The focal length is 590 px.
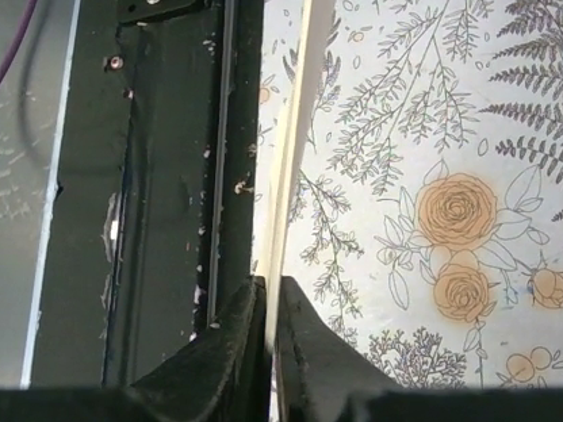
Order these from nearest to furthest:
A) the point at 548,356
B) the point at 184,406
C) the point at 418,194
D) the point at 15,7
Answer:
the point at 184,406, the point at 548,356, the point at 418,194, the point at 15,7

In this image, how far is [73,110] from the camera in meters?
0.416

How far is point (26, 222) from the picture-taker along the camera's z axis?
40.8 cm

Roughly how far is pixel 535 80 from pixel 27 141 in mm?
342

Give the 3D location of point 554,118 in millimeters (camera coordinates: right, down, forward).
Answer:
(134, -46, 290)

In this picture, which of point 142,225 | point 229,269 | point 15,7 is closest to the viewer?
point 229,269

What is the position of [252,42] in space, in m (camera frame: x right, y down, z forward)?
(-0.019, -0.108, 0.377)

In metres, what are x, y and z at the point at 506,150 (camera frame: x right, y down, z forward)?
(0.113, -0.030, 0.295)

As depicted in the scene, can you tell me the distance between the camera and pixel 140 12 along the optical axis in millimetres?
410

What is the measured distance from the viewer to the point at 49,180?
1.340 feet

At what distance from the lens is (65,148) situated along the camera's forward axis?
1.347 ft

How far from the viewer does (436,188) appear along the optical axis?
0.303 m

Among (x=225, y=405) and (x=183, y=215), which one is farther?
(x=183, y=215)

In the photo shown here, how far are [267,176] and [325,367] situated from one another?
0.261 metres

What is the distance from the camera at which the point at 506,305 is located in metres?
0.276

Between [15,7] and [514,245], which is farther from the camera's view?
[15,7]

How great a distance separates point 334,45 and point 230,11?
0.086m

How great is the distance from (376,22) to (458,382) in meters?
0.204

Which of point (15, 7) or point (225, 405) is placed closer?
point (225, 405)

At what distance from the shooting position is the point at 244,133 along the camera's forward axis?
0.363 meters

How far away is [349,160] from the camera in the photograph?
1.071ft

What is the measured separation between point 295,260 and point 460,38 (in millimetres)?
151

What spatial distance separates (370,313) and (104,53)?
0.266 meters
